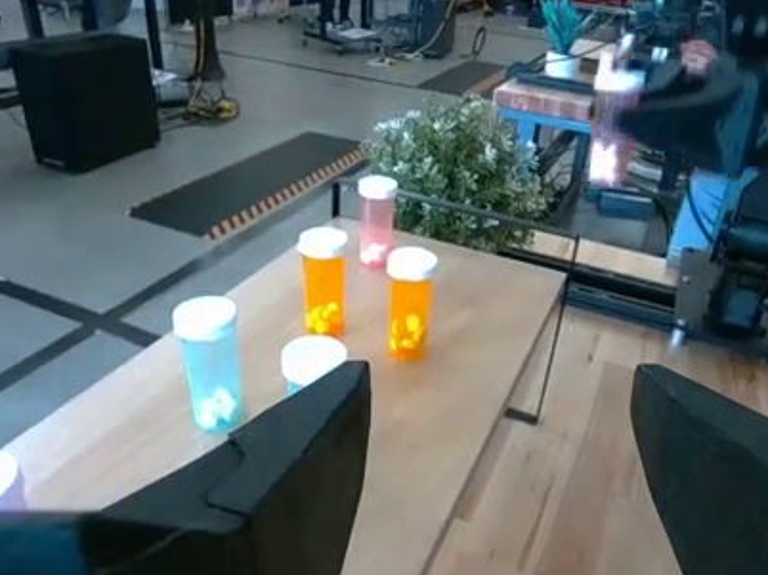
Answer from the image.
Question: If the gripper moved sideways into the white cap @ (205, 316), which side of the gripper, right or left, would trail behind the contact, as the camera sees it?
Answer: right

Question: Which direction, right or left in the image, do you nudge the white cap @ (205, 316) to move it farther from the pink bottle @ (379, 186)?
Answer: left

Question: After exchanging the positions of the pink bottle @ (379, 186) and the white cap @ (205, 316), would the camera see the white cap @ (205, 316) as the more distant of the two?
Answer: yes

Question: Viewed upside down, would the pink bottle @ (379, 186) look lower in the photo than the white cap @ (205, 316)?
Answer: yes

